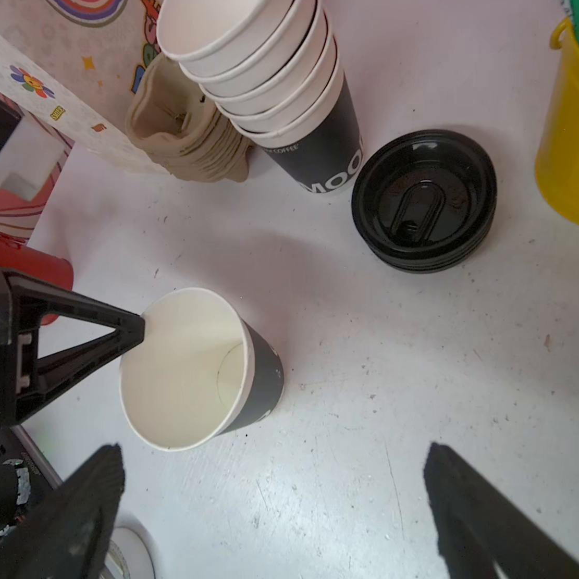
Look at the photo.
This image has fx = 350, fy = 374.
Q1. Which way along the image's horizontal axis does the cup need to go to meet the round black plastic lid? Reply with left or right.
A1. right

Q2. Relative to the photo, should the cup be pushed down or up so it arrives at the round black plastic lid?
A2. down

